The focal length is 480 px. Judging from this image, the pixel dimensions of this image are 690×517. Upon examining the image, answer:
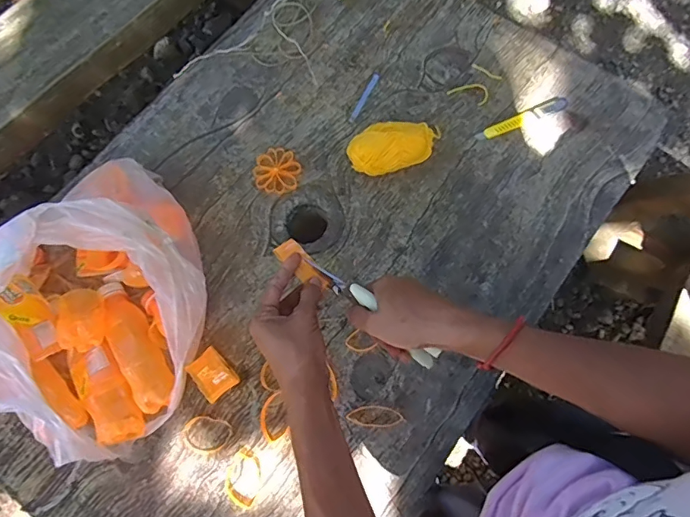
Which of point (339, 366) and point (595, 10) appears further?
point (595, 10)

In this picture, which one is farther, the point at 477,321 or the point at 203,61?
the point at 203,61

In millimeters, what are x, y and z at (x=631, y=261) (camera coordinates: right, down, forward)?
(706, 7, 1176)

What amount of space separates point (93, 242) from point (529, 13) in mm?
1643

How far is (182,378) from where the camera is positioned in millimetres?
540

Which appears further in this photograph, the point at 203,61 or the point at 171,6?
the point at 171,6

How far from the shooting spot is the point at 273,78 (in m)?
0.707

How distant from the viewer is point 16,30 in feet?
3.454

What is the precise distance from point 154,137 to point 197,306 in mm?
290

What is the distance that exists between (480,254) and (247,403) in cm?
35.1

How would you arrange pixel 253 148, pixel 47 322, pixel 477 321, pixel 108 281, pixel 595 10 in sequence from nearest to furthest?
pixel 477 321, pixel 47 322, pixel 108 281, pixel 253 148, pixel 595 10

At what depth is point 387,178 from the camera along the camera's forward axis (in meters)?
0.655

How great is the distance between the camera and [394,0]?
2.448 ft

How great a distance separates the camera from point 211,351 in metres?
0.568

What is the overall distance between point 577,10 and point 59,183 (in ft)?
5.855

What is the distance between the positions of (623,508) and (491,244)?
1.318 feet

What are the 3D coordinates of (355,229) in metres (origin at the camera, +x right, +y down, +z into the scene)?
(0.014, -0.039, 0.642)

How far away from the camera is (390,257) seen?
0.629 meters

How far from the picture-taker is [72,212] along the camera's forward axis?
0.504m

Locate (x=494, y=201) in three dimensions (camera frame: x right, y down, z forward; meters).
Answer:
(0.203, -0.077, 0.649)

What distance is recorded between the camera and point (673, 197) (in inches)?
36.61

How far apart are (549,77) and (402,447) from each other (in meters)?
0.556

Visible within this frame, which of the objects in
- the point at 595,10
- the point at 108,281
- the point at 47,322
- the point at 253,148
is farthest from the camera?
the point at 595,10
